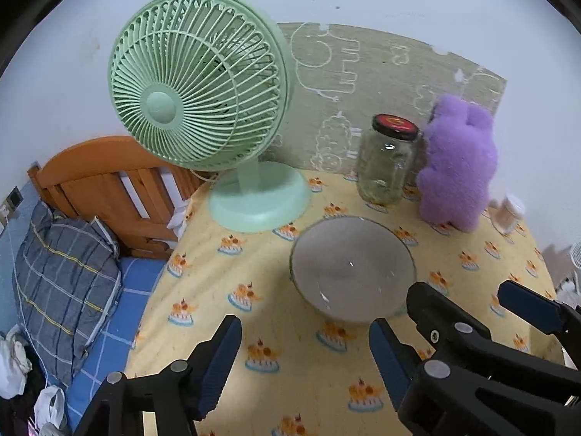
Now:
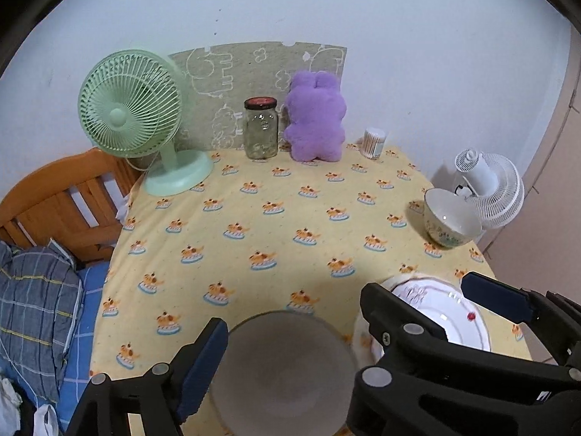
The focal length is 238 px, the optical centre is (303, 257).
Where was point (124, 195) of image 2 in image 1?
[183, 198]
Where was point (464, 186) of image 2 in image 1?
[571, 280]
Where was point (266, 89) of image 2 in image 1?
[400, 105]
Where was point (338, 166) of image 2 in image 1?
[472, 242]
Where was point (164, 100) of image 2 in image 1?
[250, 91]
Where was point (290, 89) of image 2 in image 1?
[433, 116]
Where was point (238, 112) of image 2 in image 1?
[356, 127]
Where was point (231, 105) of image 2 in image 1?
[348, 115]
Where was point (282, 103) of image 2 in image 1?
[420, 132]
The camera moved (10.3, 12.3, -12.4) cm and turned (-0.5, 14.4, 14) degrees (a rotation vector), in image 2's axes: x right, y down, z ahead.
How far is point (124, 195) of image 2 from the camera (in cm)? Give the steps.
In image 1: (183, 198)
Lens distortion: too large to triangulate
Depth by eye ≈ 52.3 cm
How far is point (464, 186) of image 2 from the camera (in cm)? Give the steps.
In image 1: (571, 280)
Lens distortion: too large to triangulate
Depth by eye ≈ 62.1 cm
